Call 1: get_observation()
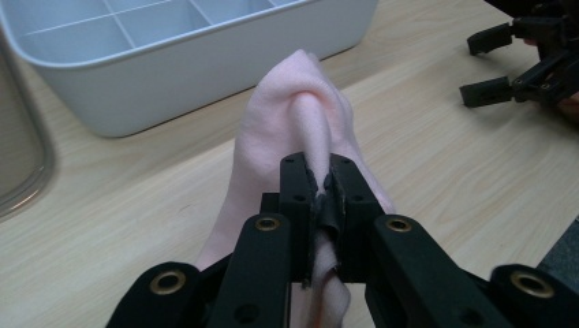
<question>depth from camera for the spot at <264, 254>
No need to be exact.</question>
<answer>62 millimetres</answer>
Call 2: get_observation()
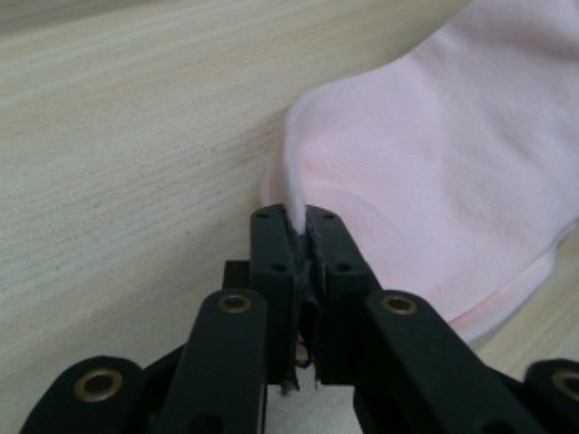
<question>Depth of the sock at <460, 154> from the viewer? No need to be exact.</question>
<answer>143 millimetres</answer>
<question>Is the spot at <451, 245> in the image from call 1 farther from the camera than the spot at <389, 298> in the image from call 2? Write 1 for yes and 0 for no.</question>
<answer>1</answer>
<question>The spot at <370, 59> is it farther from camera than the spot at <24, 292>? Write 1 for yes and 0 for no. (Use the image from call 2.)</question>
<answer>1</answer>
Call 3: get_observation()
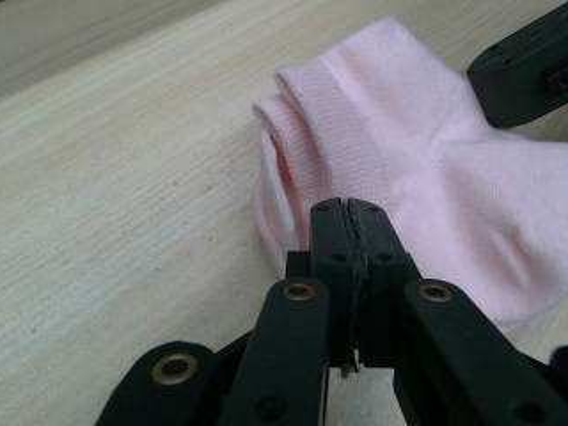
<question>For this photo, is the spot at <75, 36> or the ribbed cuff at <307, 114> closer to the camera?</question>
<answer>The ribbed cuff at <307, 114></answer>
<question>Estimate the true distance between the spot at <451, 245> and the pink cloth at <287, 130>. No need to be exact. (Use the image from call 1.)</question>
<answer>173 millimetres</answer>
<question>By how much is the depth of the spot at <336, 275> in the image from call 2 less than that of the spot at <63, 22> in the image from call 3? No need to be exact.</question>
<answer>78 millimetres</answer>
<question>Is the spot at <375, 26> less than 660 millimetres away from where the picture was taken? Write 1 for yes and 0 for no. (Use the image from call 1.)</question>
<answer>1</answer>
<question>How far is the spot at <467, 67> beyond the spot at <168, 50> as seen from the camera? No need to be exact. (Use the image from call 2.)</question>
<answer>24 millimetres</answer>
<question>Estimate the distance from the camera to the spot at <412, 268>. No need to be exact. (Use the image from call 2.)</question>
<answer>114 millimetres</answer>
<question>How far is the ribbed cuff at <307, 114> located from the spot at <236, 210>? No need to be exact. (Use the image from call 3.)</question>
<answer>46 millimetres</answer>
